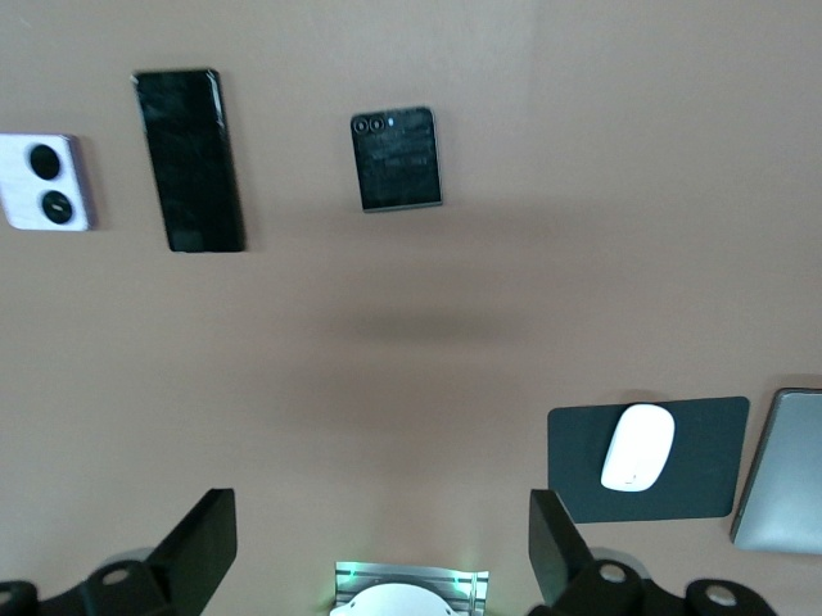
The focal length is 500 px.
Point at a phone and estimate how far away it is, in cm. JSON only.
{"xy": [181, 102], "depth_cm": 41.6}
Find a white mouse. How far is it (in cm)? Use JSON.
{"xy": [644, 435], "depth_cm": 51.0}
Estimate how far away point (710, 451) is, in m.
0.526
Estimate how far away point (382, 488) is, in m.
0.575
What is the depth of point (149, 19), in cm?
40.1
